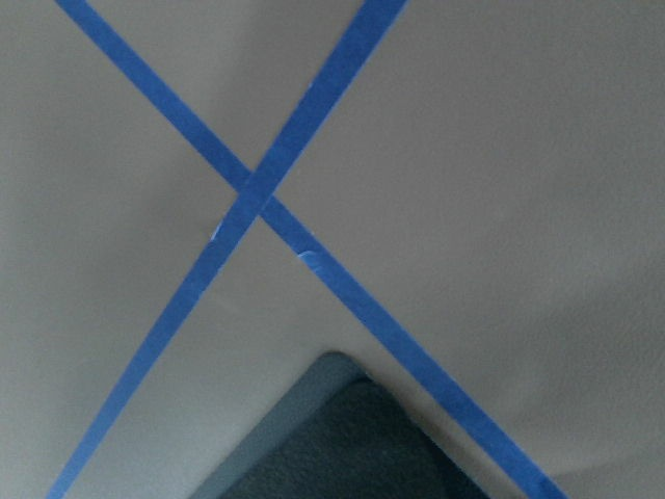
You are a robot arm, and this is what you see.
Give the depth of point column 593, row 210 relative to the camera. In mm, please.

It's about 118 millimeters away.

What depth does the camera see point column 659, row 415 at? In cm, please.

That's 12.4 centimeters.

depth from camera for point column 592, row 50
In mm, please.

About 109 millimeters.

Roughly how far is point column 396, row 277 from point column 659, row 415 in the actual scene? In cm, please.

Estimated: 7.8 centimeters.

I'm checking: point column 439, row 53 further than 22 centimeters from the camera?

No.

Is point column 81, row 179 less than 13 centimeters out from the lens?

No.

